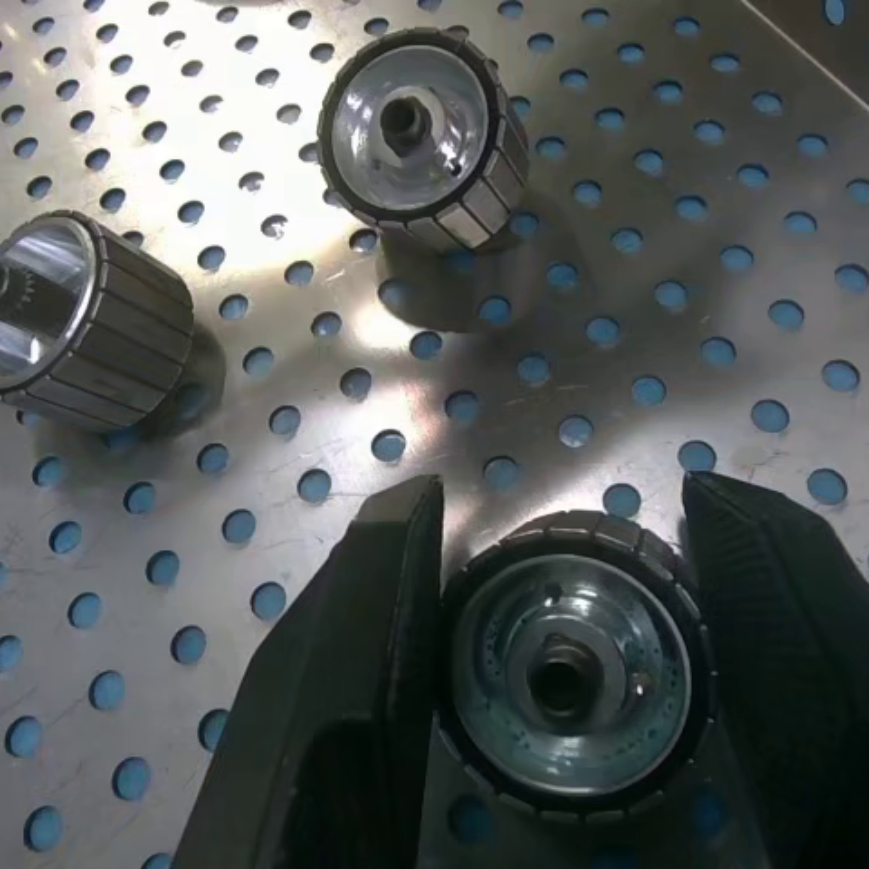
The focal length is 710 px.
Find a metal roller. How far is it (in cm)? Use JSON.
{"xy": [75, 334], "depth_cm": 11.1}
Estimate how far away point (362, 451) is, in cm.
12.2
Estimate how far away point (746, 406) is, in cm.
11.5
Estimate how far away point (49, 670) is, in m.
0.114
